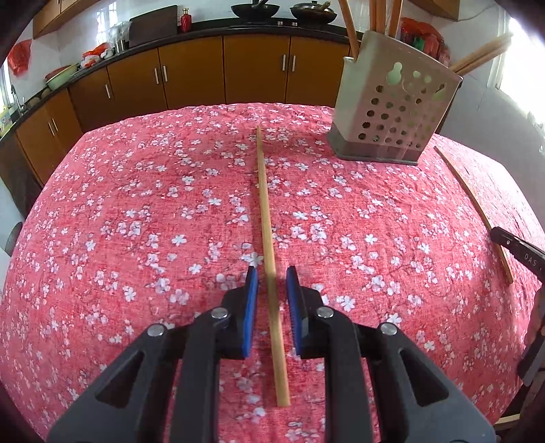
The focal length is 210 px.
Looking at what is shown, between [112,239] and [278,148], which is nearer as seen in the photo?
[112,239]

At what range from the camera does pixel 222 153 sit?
0.204 metres

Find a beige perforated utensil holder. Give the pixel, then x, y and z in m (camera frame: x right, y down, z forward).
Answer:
(391,112), at (0.120, -0.110, 0.163)

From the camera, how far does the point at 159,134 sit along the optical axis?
22.9cm

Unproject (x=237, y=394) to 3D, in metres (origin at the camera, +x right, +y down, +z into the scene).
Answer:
(-0.019, 0.094, 0.084)

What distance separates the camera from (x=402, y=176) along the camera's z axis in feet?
0.675

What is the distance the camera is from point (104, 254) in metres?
0.127

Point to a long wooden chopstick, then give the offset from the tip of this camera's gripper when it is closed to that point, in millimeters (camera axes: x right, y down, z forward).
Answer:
(264, 190), offset (-6, -61, 41)

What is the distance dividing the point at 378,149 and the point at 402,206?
0.241 feet

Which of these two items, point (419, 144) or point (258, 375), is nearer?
point (258, 375)

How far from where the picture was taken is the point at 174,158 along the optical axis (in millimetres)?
197

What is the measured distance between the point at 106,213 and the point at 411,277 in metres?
0.266

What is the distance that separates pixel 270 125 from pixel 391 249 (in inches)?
7.80

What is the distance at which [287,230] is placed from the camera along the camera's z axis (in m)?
0.152

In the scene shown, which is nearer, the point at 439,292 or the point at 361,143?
the point at 439,292

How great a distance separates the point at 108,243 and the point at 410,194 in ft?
0.952

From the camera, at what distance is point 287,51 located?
897 millimetres

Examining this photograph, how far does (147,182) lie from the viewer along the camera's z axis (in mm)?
176

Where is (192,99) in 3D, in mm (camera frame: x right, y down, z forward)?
(-486, -754, 1061)
